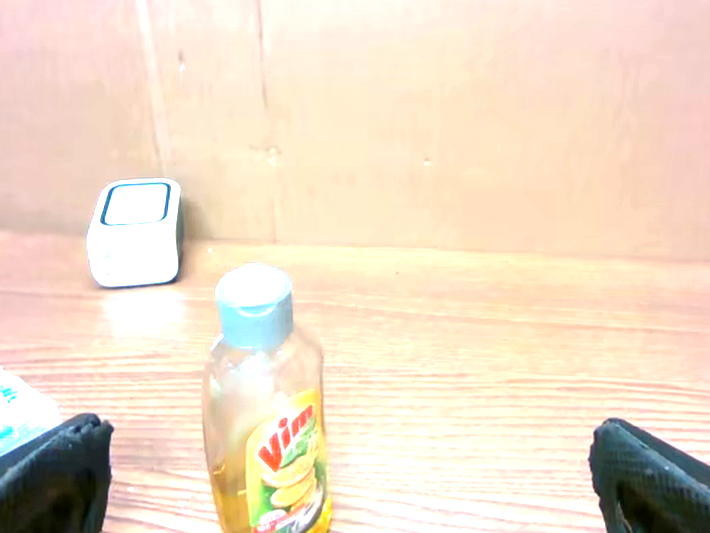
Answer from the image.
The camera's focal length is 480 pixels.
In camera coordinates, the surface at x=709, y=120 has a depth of 52.4 centimetres.
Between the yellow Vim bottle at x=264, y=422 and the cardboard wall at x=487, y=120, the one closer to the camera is the yellow Vim bottle.
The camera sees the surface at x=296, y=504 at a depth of 23.4 centimetres.
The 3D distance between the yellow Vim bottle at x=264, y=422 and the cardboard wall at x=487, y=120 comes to 46.0 centimetres.
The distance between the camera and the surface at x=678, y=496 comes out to 7.0 centimetres.
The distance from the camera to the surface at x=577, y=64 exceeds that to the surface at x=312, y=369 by 29.3 centimetres.
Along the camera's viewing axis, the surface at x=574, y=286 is 54.0 centimetres out.
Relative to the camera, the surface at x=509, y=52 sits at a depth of 51.8 centimetres.
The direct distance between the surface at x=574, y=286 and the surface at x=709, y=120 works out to 23.7 centimetres.
